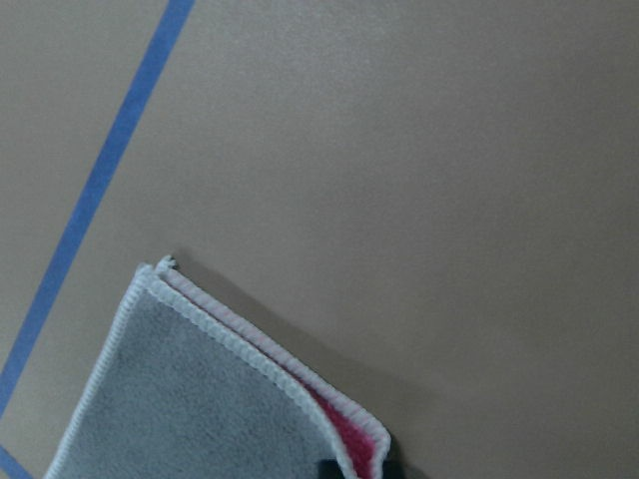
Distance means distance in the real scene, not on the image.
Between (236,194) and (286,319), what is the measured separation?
50 millimetres

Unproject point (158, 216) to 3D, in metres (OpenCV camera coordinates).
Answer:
(-0.064, -0.009, 0.182)

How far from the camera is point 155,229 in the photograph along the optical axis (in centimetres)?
18.3

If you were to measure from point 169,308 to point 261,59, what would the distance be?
0.325 feet

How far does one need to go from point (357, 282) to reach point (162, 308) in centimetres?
7.7

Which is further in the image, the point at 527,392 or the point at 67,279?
the point at 67,279

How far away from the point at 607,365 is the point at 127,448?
0.589 ft

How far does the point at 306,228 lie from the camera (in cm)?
16.4

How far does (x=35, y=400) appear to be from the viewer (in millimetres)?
210

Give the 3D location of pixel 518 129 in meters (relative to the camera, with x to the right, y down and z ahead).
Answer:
(0.060, -0.033, 0.140)

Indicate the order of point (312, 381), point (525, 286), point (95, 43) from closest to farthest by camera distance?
point (525, 286)
point (312, 381)
point (95, 43)

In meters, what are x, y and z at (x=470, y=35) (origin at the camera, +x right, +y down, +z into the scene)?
(0.047, -0.063, 0.142)

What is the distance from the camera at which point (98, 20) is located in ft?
0.61

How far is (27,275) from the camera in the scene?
0.21m

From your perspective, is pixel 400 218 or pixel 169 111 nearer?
pixel 400 218

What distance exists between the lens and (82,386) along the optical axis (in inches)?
7.88

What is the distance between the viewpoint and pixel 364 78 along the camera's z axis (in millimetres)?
153

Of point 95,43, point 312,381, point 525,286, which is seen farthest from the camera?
point 95,43

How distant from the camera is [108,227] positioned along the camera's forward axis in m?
0.19

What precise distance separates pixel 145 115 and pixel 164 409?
0.381 feet

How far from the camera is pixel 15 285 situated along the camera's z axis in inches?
8.21

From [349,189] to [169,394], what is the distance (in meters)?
0.11

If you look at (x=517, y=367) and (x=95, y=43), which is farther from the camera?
(x=95, y=43)
